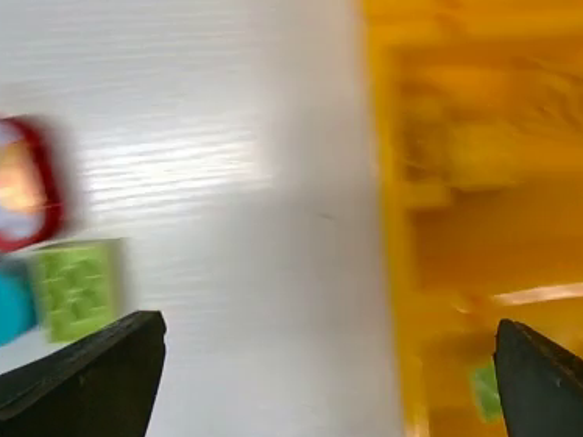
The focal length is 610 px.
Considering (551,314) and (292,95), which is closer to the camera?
(551,314)

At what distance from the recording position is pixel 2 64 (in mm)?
319

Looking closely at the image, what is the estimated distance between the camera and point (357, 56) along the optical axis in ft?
1.039

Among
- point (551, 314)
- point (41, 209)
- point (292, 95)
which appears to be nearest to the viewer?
point (551, 314)

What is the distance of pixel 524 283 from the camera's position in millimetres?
248

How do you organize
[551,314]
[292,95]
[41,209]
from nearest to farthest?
[551,314] < [41,209] < [292,95]

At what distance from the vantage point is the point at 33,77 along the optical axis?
1.047 feet

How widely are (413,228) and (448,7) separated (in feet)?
0.391

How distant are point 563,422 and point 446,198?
0.701 ft

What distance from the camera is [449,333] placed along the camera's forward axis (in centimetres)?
25.1

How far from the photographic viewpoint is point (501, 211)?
0.320m

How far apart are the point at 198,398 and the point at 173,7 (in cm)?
20.3

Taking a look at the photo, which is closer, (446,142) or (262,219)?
(446,142)

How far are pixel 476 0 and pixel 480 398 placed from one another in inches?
7.73

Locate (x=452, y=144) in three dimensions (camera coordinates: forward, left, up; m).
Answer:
(0.299, -0.080, 0.036)

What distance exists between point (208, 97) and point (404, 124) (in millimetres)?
100

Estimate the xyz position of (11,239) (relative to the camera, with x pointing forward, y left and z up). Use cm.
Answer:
(29.5, 12.9, -1.0)

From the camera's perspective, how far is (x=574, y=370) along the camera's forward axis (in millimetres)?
100

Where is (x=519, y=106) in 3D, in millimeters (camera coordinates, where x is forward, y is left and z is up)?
(313, -119, 58)

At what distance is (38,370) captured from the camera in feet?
0.351

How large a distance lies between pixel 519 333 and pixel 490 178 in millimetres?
189

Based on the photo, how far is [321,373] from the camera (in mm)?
333

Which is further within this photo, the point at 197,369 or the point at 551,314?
the point at 197,369
